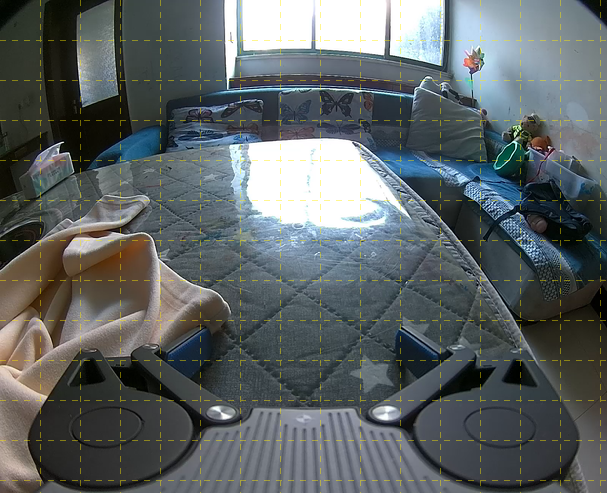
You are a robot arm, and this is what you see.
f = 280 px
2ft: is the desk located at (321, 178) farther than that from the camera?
no
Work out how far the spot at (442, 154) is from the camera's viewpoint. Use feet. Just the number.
5
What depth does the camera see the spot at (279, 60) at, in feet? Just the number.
6
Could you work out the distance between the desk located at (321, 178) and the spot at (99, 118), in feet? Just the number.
8
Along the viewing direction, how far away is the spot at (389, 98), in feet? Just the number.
5
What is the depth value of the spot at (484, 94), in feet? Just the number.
6
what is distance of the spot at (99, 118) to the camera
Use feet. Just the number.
5
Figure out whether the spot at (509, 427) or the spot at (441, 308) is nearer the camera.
spot at (509, 427)
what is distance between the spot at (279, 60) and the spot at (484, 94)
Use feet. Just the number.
6
